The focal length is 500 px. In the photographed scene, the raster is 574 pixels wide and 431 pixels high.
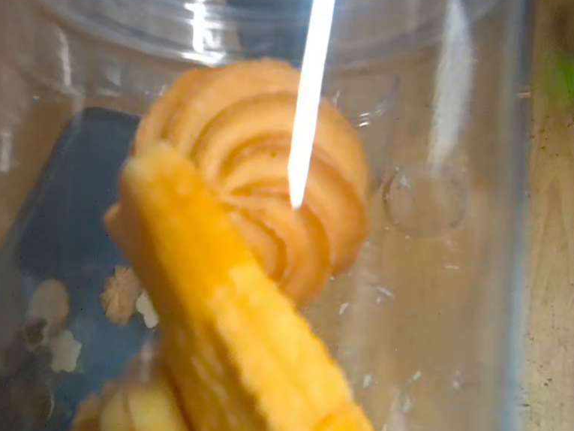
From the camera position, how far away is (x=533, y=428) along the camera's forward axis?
0.361 metres

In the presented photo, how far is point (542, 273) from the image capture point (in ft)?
1.324

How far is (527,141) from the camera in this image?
0.437 metres

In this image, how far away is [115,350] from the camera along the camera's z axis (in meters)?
0.054

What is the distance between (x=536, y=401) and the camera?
14.49 inches
